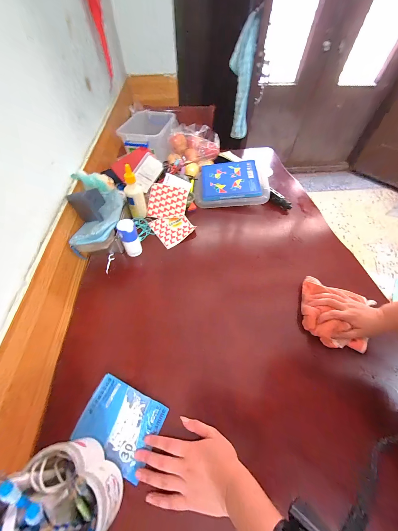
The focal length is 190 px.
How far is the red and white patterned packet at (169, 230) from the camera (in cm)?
65.6
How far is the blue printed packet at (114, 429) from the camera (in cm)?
34.6
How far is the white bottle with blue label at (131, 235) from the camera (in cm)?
54.9
